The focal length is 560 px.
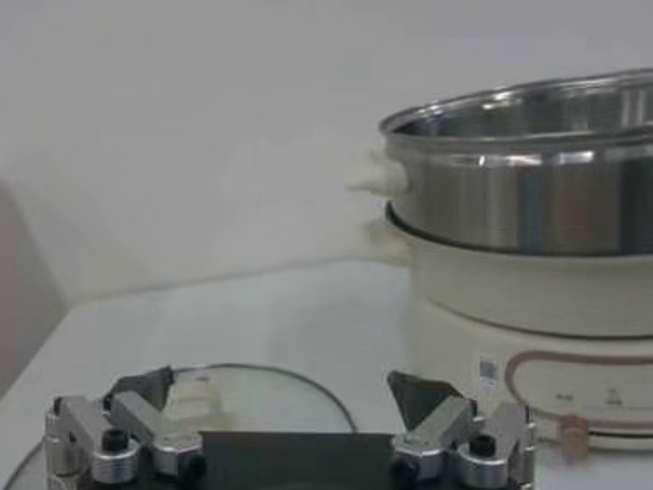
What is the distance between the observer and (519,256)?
36.8 centimetres

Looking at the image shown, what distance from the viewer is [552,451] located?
41.5 centimetres

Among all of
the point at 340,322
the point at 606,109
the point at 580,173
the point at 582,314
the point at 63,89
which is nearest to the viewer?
the point at 580,173

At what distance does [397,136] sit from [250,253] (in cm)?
40.5

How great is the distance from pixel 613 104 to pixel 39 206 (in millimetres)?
693

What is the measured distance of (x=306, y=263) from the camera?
0.79m

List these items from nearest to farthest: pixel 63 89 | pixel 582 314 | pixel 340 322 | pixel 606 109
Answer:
pixel 582 314 < pixel 606 109 < pixel 340 322 < pixel 63 89

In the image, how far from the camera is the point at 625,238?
13.53 inches

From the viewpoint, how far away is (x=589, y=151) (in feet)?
1.10

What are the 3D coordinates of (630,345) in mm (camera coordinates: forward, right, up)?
(370, 188, -62)

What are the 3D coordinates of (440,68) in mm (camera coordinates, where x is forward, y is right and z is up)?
(731, 142, 225)

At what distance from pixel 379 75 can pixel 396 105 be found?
45mm

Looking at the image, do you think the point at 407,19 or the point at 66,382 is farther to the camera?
the point at 407,19

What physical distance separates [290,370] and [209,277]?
0.28 m

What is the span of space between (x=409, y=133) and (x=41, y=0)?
49.6cm

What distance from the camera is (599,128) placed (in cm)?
55.7

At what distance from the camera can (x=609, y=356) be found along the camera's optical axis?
0.37 meters

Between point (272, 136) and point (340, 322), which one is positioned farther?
point (272, 136)

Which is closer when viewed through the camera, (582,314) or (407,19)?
(582,314)

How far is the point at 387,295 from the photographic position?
2.204 ft

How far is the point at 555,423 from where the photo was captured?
0.40m

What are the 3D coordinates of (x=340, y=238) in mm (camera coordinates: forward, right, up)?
(789, 16, 10)

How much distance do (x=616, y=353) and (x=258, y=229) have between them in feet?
1.63
